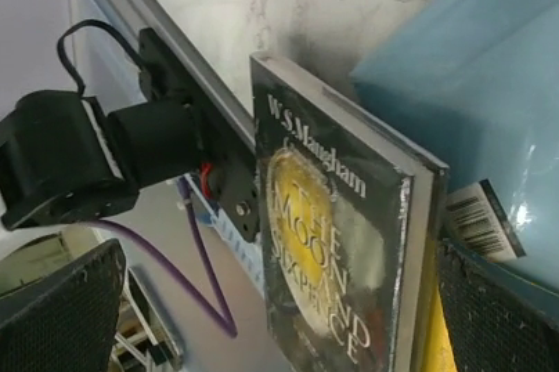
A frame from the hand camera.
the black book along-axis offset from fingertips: 2 in
